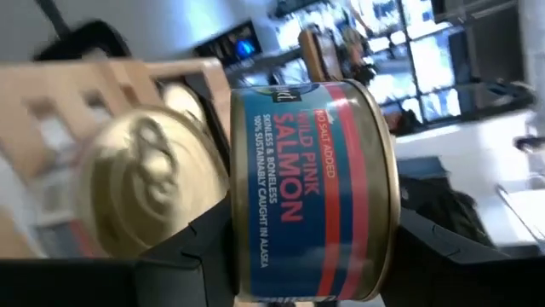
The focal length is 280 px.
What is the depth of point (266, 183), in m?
0.07
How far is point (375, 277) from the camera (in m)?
0.08
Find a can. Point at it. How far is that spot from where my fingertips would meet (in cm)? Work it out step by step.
Where the fingertips would meet: at (300, 204), depth ≈ 11.0 cm
Can: at (315, 184), depth ≈ 7.2 cm
Forward = object depth − fingertip depth = 7.2 − 11.0 = -3.8 cm
Right of the fingertips ≈ 0.0 cm
Down from the fingertips ≈ -1.2 cm
Total distance = √(forward² + right² + down²) = √((-3.8)² + 0.0² + (-1.2)²) = 4.0 cm
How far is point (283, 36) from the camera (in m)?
3.20
